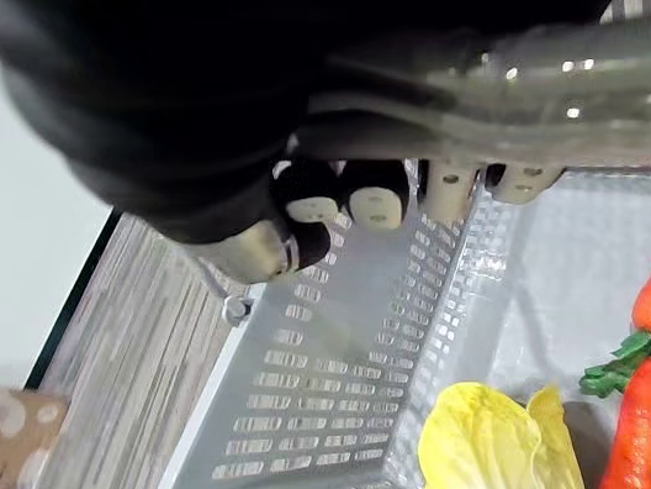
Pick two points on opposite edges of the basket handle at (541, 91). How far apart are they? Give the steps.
True size ≈ 2.1 cm
Endpoints: (536, 30), (547, 164)
Size in the image = √((547 - 536)² + (164 - 30)²) = 134 px
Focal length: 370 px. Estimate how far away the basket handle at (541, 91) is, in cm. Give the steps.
Distance = focal length · true size / size in the image = 370 · 2.1 / 134 = 5.8 cm
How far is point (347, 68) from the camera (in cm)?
6.0
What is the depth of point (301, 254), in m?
0.113
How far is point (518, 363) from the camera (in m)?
0.305
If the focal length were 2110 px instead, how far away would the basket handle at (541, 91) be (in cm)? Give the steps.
Distance = focal length · true size / size in the image = 2110 · 2.1 / 134 = 33.1 cm
